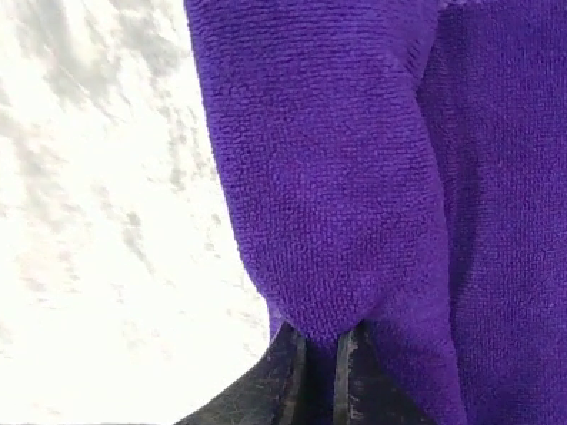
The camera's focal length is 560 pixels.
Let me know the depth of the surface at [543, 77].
14 cm.
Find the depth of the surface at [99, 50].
About 19 cm.
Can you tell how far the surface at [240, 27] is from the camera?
Maybe 12 cm.
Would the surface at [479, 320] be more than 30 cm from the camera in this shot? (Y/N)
N.
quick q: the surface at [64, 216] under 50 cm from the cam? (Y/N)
Y.
